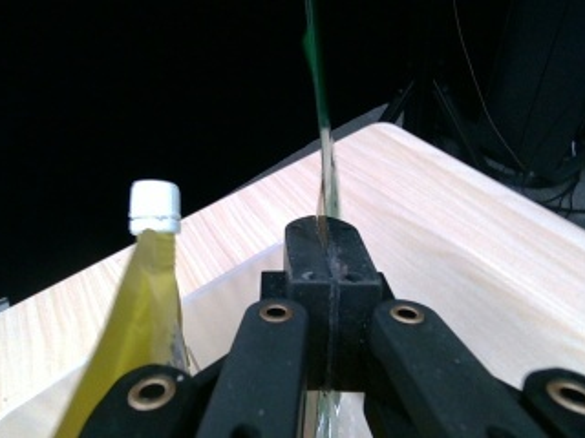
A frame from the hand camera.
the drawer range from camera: drawer not found
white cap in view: Y
